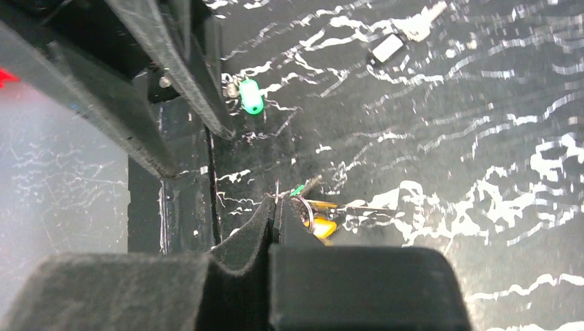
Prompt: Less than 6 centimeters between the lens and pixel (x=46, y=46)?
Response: No.

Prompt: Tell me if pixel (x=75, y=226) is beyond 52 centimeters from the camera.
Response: No.

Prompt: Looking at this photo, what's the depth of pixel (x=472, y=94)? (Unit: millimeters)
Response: 288 millimeters.

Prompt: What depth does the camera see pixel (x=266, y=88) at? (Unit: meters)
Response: 0.363 meters.

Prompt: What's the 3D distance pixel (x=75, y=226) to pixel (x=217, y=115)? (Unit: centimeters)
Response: 39.0 centimeters.

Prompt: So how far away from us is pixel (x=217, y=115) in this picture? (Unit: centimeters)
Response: 13.0 centimeters.

